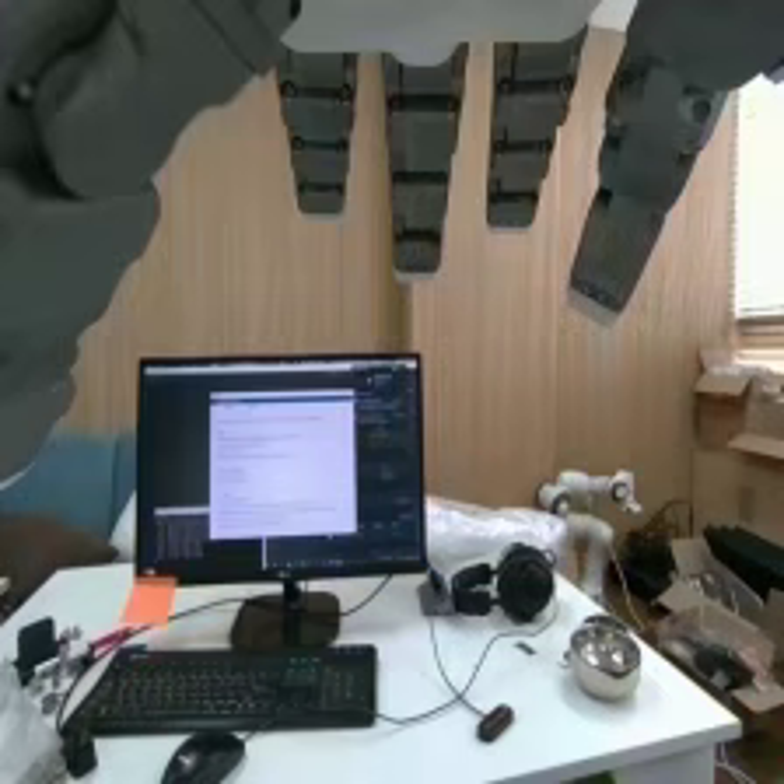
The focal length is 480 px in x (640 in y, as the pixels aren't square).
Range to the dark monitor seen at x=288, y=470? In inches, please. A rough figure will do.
The estimated depth of the dark monitor seen at x=288, y=470 from the camera is 36 in.
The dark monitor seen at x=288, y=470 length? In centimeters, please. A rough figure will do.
The maximum extent of the dark monitor seen at x=288, y=470 is roughly 54 cm.
